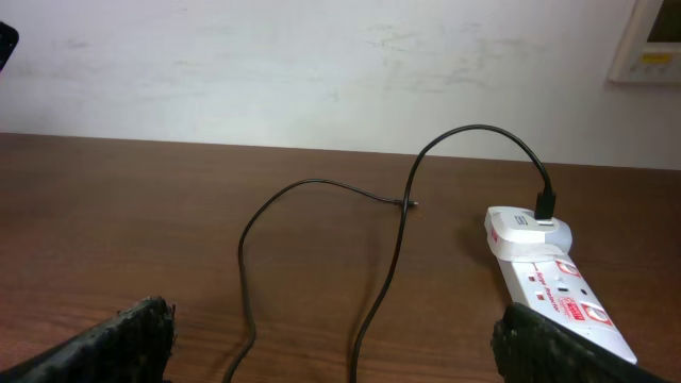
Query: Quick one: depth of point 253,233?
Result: 41.2 centimetres
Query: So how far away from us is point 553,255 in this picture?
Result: 32.5 centimetres
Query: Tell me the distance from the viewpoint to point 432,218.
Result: 44.2 centimetres
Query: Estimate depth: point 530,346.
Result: 8.0 centimetres
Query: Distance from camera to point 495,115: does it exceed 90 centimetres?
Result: nope
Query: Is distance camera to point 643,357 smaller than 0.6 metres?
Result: yep
